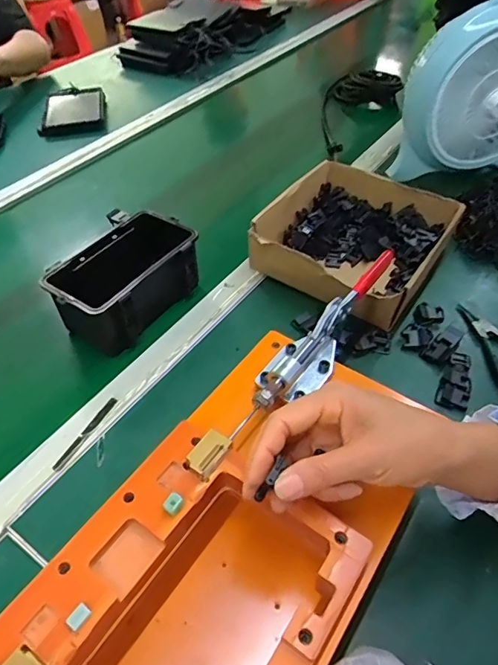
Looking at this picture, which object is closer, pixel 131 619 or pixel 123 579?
pixel 123 579

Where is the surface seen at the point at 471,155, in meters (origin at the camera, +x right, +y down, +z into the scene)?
(0.370, -0.294, 0.805)

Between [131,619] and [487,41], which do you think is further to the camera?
[487,41]

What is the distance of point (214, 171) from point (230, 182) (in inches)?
4.25

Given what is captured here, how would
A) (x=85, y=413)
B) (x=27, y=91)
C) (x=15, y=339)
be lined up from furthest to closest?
(x=15, y=339) > (x=27, y=91) > (x=85, y=413)

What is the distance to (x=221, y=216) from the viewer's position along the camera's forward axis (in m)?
2.424

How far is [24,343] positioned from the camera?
1.532 m

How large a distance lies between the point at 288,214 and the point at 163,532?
461 millimetres

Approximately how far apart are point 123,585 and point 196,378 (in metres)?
0.259

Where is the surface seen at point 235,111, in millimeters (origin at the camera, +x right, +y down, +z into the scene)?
(-50, -855, 1871)

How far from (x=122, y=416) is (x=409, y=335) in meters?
0.332

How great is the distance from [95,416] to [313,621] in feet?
0.987

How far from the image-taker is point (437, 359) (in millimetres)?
540

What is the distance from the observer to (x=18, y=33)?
1.043 meters

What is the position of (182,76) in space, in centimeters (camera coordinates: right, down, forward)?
(-15.5, -59.6, 112.6)

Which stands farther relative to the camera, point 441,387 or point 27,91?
point 27,91

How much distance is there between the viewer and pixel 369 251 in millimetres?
654

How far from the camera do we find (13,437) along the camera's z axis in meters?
1.379

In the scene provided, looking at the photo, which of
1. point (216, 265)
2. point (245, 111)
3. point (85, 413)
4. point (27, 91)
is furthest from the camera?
point (216, 265)

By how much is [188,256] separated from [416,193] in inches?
12.76

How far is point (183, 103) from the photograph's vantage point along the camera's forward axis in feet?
3.201

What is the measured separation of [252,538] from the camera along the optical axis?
0.389 meters

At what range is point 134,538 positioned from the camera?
1.041 feet
